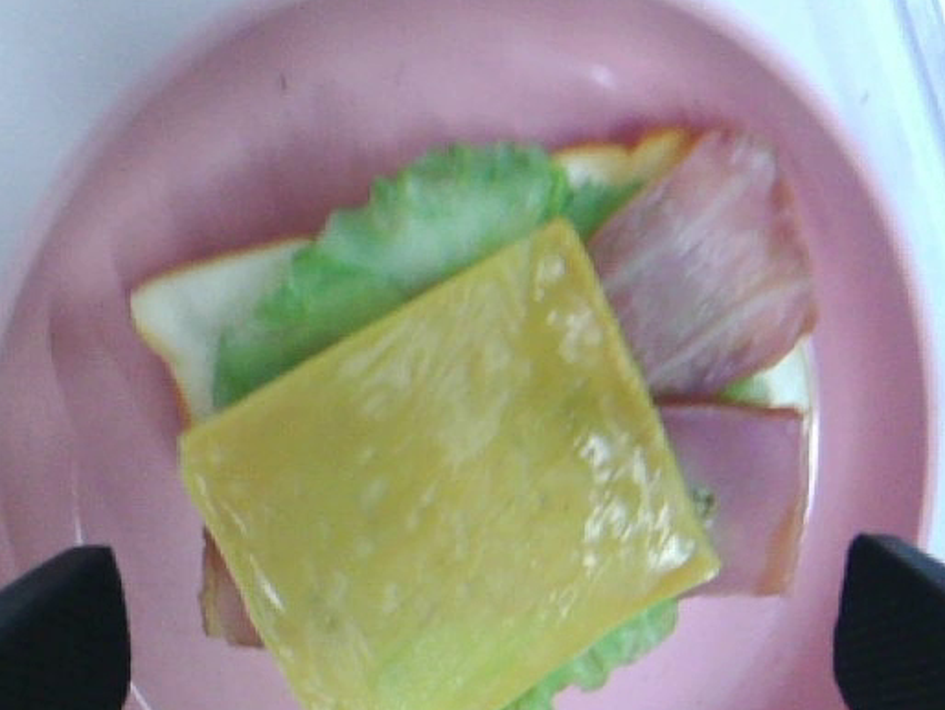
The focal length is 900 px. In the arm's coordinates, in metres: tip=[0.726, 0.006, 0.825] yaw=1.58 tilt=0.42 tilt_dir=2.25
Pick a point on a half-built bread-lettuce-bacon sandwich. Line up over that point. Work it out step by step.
Half-built bread-lettuce-bacon sandwich: pixel (488, 433)
Going straight down, the gripper lands at: (392, 513)
Error right in the image: about 0.018 m
Error up in the image: about 0.014 m
Image right, in the arm's axes = (cos(yaw), sin(yaw)) = (cos(1.58), sin(1.58)) = (-0.009, 1.000)
Image up, in the arm's axes = (-sin(yaw), cos(yaw)) = (-1.000, -0.009)
Move = error right * image right + error up * image up = 0.018 * (-0.009, 1.000) + 0.014 * (-1.000, -0.009) = (-0.014, 0.018) m
Target = tip + move = (0.726, 0.006) + (-0.014, 0.018) = (0.712, 0.024) m
Length of the move = sqrt((-0.014)^2 + 0.018^2) = 0.023 m
Lined up to begin with (within 0.02 m)? 0.023 >= 0.02, so no
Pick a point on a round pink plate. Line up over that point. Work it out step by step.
Round pink plate: pixel (324, 85)
Going straight down, the gripper lands at: (392, 513)
Error right in the image: about -0.006 m
Error up in the image: about 0.081 m
Image right, in the arm's axes = (cos(yaw), sin(yaw)) = (cos(1.58), sin(1.58)) = (-0.009, 1.000)
Image up, in the arm's axes = (-sin(yaw), cos(yaw)) = (-1.000, -0.009)
Move = error right * image right + error up * image up = -0.006 * (-0.009, 1.000) + 0.081 * (-1.000, -0.009) = (-0.081, -0.007) m
Target = tip + move = (0.726, 0.006) + (-0.081, -0.007) = (0.645, -0.001) m
Length of the move = sqrt((-0.081)^2 + (-0.007)^2) = 0.081 m
Lined up to begin with (within 0.02 m)? 0.081 >= 0.02, so no
